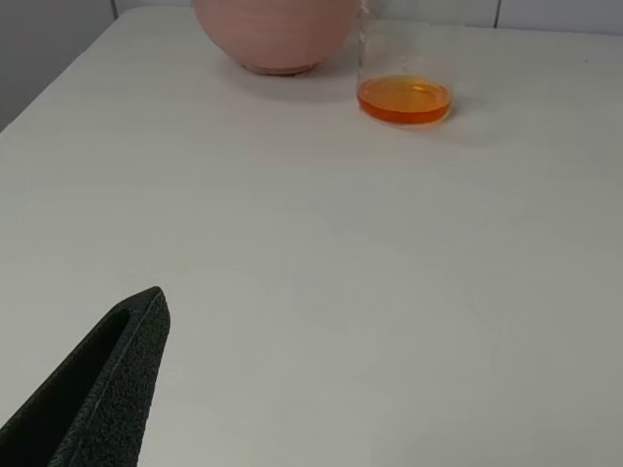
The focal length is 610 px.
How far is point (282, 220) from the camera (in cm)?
36.3
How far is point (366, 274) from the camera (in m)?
0.332
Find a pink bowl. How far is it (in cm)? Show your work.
Position in the image: (280, 31)
Opposite edges: (207, 34), (348, 34)
Span in pixels = 348 - 207 = 141 px
Real span ≈ 11.2 cm
Depth = focal length · real span / span in pixels = 610 · 11.2 / 141 = 48.5 cm
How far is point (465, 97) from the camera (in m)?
0.487
